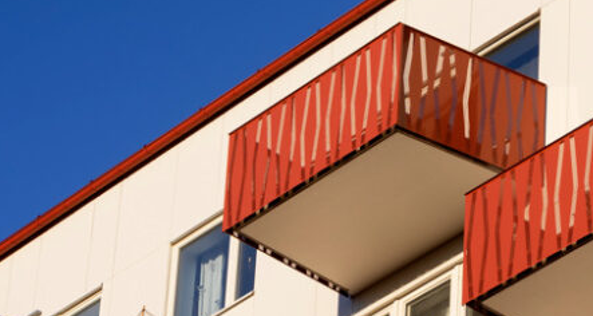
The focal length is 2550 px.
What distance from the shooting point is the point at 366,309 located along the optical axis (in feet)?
95.7

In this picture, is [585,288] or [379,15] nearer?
[585,288]

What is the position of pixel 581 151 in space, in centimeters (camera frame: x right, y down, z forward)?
(271, -6, 2414)

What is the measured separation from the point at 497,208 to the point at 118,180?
11129 mm

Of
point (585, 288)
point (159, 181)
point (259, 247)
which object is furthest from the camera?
point (159, 181)

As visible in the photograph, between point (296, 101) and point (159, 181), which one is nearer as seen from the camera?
point (296, 101)

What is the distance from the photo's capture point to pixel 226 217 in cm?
2864

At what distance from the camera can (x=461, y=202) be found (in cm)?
2772

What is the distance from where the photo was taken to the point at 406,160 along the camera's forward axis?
27.1 m

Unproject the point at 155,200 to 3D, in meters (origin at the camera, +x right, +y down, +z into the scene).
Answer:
(-1.87, 0.56, 34.15)

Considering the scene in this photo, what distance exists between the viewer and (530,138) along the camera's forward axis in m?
27.4

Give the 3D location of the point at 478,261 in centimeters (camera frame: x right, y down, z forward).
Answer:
(178, 101, 2485)

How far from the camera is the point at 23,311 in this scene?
36.1 m

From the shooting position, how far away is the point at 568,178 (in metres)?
24.2

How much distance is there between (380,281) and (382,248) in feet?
1.78

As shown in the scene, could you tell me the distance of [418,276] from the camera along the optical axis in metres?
28.6

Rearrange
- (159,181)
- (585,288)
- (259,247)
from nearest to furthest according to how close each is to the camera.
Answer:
(585,288) < (259,247) < (159,181)

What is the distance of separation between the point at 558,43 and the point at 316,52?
16.5 ft

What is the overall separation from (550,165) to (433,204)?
3.47 meters

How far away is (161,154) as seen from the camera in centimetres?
3450

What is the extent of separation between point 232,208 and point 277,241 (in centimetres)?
65

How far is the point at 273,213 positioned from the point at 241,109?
16.7 feet
